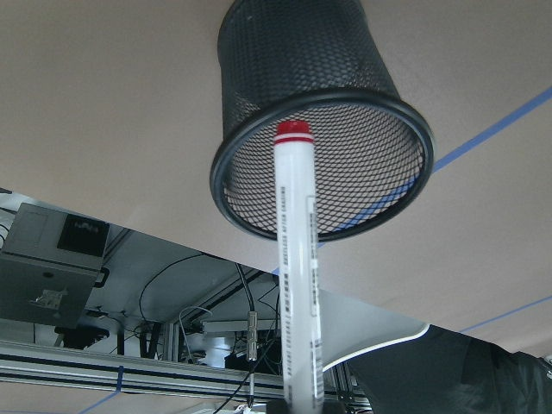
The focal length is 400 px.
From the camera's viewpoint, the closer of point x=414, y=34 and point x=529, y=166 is point x=414, y=34.
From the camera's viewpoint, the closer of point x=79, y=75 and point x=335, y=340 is point x=79, y=75.
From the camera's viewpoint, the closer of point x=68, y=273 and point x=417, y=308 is point x=417, y=308.
